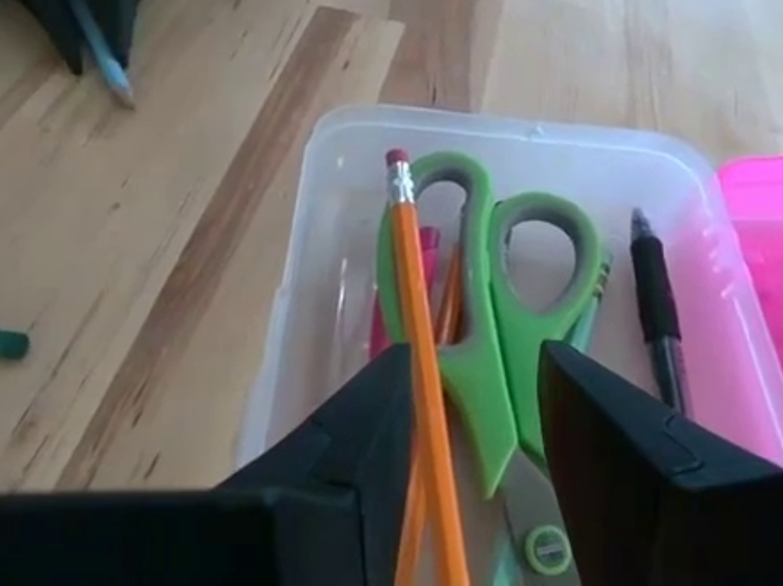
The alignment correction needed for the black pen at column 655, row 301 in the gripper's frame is 0.068m right and 0.020m down.
